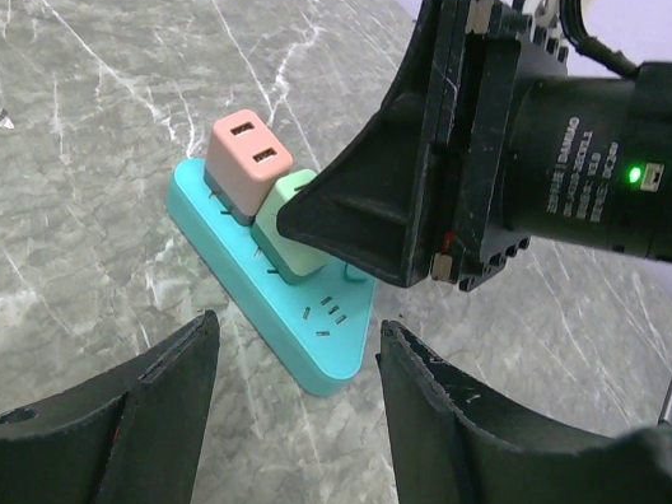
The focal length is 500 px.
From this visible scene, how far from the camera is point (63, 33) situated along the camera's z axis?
0.332 m

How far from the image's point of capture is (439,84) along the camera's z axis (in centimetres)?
15.9

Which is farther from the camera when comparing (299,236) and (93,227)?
(93,227)

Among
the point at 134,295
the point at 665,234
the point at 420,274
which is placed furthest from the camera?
the point at 134,295

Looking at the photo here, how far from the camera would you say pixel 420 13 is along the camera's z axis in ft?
0.533

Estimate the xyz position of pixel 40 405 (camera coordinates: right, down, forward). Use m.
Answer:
(-0.049, 0.026, 0.080)

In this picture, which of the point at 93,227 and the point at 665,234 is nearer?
the point at 665,234

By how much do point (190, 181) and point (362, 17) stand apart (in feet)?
1.510

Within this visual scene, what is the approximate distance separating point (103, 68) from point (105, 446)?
328mm

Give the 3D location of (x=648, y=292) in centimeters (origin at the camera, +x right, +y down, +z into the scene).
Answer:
(37.4, 4.8, 60.4)

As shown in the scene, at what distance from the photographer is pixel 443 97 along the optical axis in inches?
6.32

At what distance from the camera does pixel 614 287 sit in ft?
1.831

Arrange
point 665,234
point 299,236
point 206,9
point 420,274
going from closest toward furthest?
point 665,234, point 420,274, point 299,236, point 206,9

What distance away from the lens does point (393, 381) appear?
124 mm

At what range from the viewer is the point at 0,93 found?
277 mm

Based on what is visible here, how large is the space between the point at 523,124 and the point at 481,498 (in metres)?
0.130

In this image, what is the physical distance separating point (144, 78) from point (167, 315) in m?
0.189

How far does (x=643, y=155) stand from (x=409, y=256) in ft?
0.250

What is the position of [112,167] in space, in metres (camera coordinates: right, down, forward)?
(-0.131, -0.050, 0.288)

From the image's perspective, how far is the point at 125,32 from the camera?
1.205ft

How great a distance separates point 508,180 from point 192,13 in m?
0.370

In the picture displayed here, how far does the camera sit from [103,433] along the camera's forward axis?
7.1cm

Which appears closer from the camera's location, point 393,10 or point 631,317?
point 631,317
